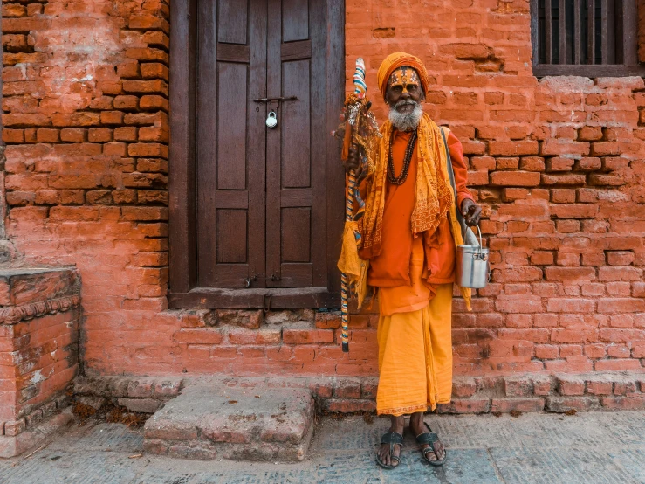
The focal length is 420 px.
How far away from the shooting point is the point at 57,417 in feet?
9.23

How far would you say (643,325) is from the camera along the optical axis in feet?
9.95

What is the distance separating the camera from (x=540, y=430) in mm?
2695

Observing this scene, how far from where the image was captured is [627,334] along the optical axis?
3.03 m

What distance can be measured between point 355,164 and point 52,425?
8.35 ft

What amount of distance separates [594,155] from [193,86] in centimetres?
300

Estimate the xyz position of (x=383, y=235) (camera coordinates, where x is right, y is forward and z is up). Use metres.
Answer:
(0.36, 2.48, 0.04)

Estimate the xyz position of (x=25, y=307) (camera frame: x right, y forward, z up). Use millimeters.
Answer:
(-1811, 2592, -397)

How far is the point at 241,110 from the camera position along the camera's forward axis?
329cm

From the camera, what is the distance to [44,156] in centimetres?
310

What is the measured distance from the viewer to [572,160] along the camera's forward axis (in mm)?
3031

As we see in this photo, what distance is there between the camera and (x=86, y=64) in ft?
10.2

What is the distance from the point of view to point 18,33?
3098 millimetres

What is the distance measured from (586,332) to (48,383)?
12.1 ft

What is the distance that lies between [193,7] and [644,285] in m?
3.91

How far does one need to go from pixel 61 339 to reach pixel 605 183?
3.97m

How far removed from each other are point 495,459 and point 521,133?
2.14 metres

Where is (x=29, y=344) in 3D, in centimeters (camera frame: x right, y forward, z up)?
(-182, 264, -64)
